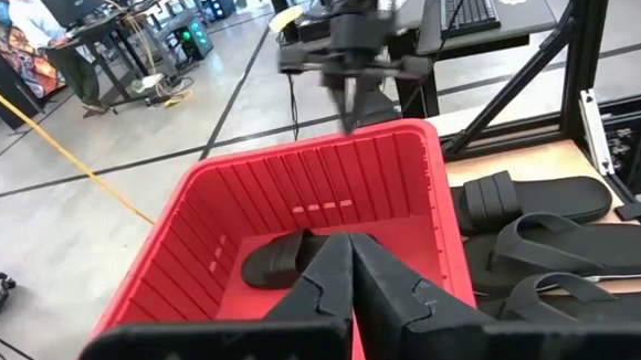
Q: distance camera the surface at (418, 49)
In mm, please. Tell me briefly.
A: Along the camera's viewing axis, the surface at (418, 49) is 1104 mm out.
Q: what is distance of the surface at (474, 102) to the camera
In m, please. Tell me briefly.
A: The depth of the surface at (474, 102) is 2.40 m.
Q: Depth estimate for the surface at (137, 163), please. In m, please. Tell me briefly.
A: The surface at (137, 163) is at a depth of 3.20 m.
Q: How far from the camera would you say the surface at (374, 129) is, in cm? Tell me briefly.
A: The surface at (374, 129) lies at roughly 58 cm from the camera.
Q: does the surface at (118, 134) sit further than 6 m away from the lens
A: nope
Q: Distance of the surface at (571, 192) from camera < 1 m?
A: yep
